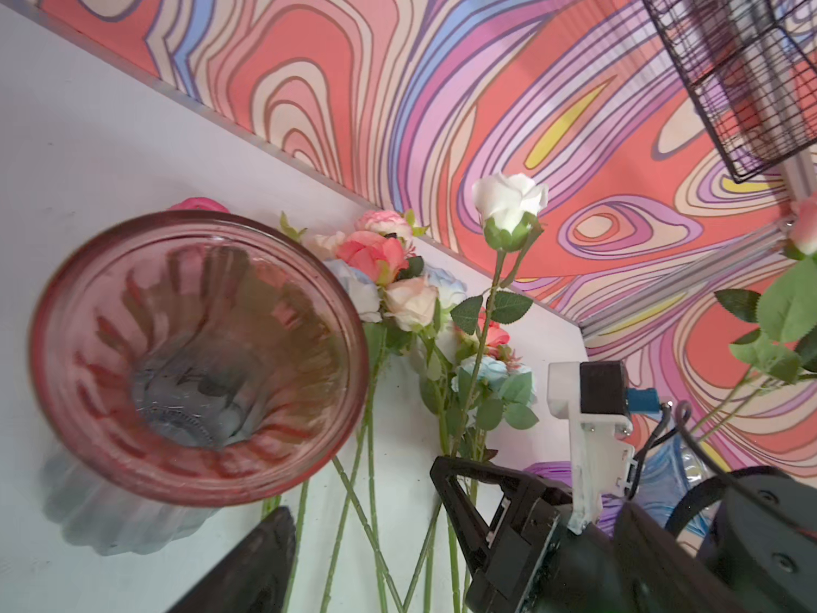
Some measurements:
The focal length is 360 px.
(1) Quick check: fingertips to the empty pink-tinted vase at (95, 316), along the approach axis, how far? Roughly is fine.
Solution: 0.04 m.
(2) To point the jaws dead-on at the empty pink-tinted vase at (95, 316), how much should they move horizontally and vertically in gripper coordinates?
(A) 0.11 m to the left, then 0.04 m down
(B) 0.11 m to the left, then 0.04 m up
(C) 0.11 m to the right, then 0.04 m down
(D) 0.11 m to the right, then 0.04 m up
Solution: B
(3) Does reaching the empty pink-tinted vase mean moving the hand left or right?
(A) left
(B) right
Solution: A
